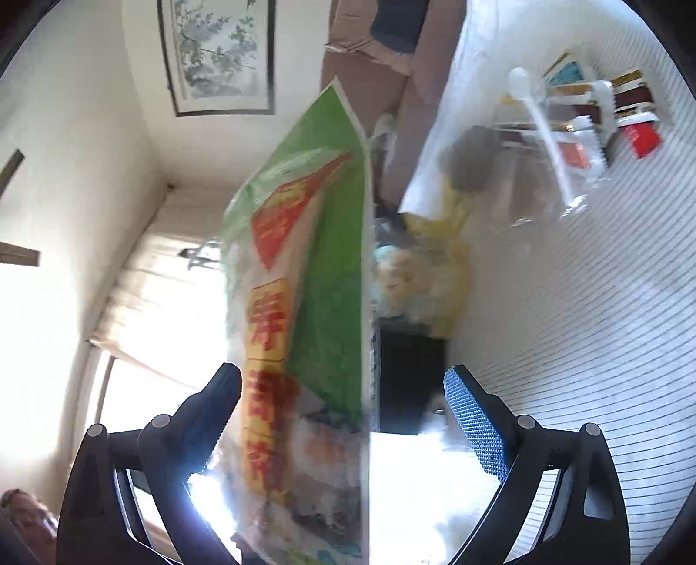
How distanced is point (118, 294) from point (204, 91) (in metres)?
1.789

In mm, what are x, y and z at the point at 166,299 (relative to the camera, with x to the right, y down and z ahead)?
(-1337, 82, 1759)

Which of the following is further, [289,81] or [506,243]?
[289,81]

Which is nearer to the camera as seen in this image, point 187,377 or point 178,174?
point 187,377

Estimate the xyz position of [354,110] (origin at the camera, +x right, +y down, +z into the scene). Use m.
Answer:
(0.082, -1.072, 1.362)

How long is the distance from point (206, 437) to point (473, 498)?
0.199m

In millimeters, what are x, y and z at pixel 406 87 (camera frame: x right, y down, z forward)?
(318, -985, 1023)

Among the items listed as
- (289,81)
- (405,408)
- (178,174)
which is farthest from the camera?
(178,174)

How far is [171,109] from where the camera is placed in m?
1.575

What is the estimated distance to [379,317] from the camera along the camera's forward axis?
33.2cm

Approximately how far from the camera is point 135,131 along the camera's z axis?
1577 mm

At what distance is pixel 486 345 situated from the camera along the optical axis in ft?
0.672

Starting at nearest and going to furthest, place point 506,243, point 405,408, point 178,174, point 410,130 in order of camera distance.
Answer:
1. point 506,243
2. point 405,408
3. point 410,130
4. point 178,174

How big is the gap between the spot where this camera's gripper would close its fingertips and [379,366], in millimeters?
188

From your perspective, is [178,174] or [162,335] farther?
[178,174]

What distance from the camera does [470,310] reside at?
0.249 m

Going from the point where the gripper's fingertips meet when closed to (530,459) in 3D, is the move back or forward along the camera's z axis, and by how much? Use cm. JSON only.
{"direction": "back", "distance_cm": 8.4}

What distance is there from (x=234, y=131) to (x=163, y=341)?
5.655ft

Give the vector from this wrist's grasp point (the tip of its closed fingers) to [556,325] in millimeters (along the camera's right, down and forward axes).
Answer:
(130, -14, -5)

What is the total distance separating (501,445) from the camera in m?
0.055

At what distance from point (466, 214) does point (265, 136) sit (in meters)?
2.030

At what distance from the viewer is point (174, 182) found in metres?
2.285

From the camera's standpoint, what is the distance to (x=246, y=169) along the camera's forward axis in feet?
6.960

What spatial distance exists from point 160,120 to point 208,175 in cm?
77.6

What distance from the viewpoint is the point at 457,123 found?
337mm

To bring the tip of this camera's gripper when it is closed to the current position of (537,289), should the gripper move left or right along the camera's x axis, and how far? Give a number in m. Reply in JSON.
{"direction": "right", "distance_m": 0.134}

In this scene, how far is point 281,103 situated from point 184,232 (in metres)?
1.344
